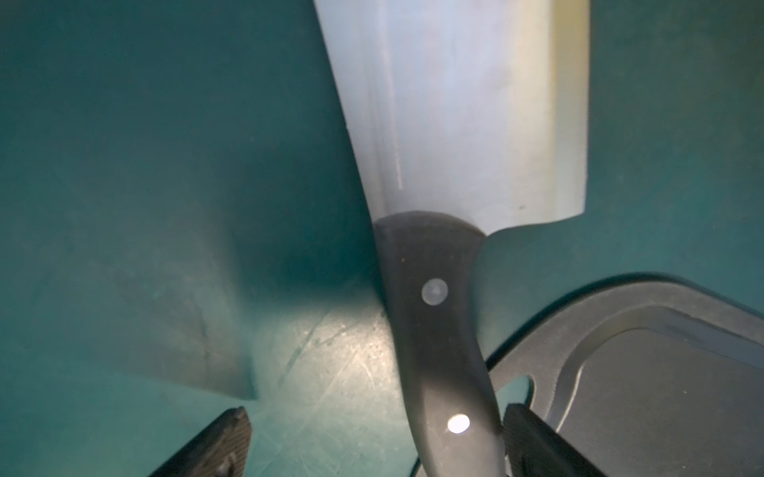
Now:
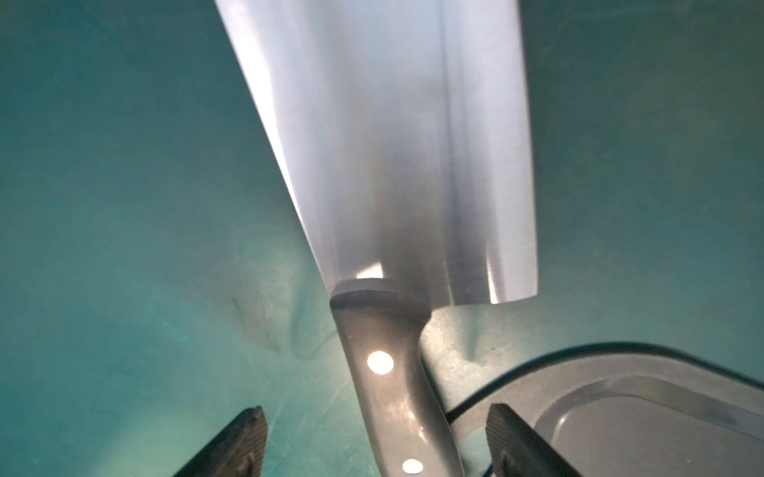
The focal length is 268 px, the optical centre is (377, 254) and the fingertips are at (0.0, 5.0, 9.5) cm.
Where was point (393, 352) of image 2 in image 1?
[449, 277]
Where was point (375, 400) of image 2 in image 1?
[423, 340]
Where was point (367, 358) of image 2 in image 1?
[419, 287]
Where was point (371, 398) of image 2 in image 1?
[420, 337]
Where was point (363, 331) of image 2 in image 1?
[418, 252]
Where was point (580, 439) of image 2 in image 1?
[598, 382]
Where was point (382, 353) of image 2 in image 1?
[437, 279]
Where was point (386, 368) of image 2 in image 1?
[439, 297]
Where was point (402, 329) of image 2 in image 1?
[461, 249]
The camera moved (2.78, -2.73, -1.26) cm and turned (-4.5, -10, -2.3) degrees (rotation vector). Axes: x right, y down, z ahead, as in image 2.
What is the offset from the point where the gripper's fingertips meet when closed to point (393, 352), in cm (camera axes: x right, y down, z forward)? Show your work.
In image 1: (449, 277)
Lens distortion: small
Without the rotation = (449, 277) rotated by (4.5, 10, 2.3) degrees = (501, 261)
Shift in x = 501 − 393 = 108 px
Pixels from centre = 501 − 377 = 124 px
Depth = (focal length × move right − pixels from centre × move ahead) ÷ shift = (268 × 2.78 − 124 × (-1.26)) ÷ 108 = (745.04 − (-156.24)) ÷ 108 = 901.28 ÷ 108 = 8.3 cm
Right of the camera ≈ 0.5 cm
Down from the camera ≈ 2.8 cm
From the fingertips = (right, down, depth) − fingertips = (0.5, 2.8, 8.3) − (0.0, 5.0, 9.5) = (0.5, -2.2, -1.2) cm
Would the fingertips close on that exact spot? no
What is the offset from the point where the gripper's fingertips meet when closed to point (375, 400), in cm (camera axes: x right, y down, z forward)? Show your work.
In image 1: (423, 340)
Lens distortion: small
Without the rotation = (423, 340) rotated by (4.5, 10, 2.3) degrees = (468, 323)
Shift in x = 468 − 375 = 93 px
Pixels from centre = 468 − 377 = 91 px
Depth = (focal length × move right − pixels from centre × move ahead) ÷ shift = (268 × 2.78 − 91 × (-1.26)) ÷ 93 = (745.04 − (-114.66)) ÷ 93 = 859.7 ÷ 93 = 9.2 cm
Right of the camera ≈ -0.1 cm
Down from the camera ≈ 4.7 cm
From the fingertips = (right, down, depth) − fingertips = (-0.1, 4.7, 9.2) − (0.0, 5.0, 9.5) = (-0.1, -0.3, -0.3) cm
Would the fingertips close on that exact spot? yes
